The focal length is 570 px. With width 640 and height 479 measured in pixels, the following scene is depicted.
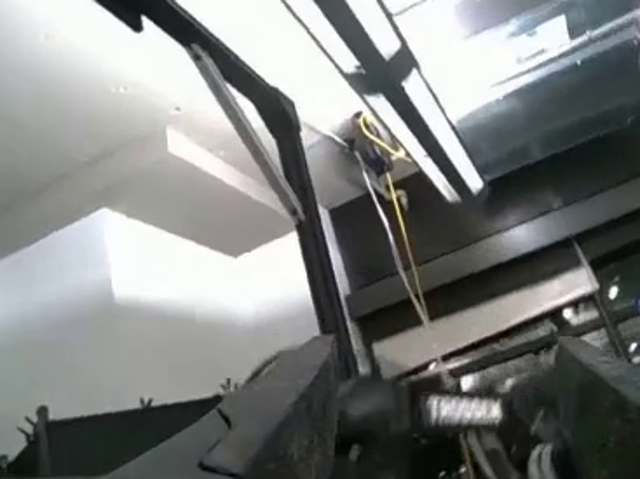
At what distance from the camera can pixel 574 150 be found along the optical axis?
11.506 feet

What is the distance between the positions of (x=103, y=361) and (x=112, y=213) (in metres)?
0.892

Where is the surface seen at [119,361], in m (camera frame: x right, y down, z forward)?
(-1.026, 0.638, 3.092)

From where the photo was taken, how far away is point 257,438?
6.8 cm

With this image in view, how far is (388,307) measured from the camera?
3.906 metres

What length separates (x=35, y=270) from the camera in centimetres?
356.1

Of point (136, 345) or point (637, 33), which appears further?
point (136, 345)

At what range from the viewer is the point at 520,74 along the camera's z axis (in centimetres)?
269.7

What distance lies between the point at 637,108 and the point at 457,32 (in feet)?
5.260

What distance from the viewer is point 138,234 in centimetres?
361.3

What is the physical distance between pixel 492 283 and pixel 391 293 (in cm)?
68.8

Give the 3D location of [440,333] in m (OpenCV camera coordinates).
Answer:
(0.819, 0.637, 3.742)

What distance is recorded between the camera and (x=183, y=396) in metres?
3.206

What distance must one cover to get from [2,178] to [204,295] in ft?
4.090

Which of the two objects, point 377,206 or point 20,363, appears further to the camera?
point 377,206

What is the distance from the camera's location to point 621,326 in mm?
3271

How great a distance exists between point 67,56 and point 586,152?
2.918 metres

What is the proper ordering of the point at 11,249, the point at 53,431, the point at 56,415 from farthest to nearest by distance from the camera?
the point at 11,249
the point at 56,415
the point at 53,431

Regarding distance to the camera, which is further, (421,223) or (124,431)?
(421,223)

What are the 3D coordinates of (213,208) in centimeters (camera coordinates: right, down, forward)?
(-64.6, -19.3, 368.6)

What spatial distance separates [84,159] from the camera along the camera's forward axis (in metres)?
3.270

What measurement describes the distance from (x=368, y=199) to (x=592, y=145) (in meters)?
1.572

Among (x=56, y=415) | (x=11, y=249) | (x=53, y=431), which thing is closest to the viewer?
(x=53, y=431)
